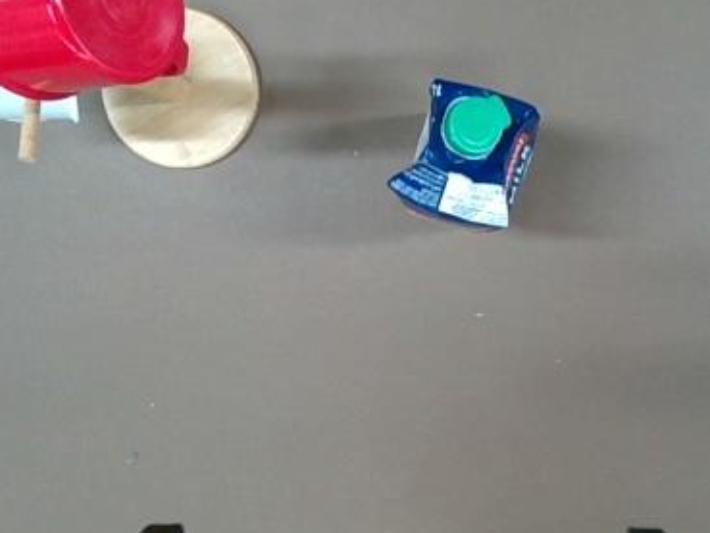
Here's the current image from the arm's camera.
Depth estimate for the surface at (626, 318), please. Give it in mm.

~590 mm

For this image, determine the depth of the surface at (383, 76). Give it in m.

~0.598 m

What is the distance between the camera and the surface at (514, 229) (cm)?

~59.6 cm

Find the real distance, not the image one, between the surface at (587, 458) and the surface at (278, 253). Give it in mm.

~312 mm

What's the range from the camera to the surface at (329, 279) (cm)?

~62.3 cm

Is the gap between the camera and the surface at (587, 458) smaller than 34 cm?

No

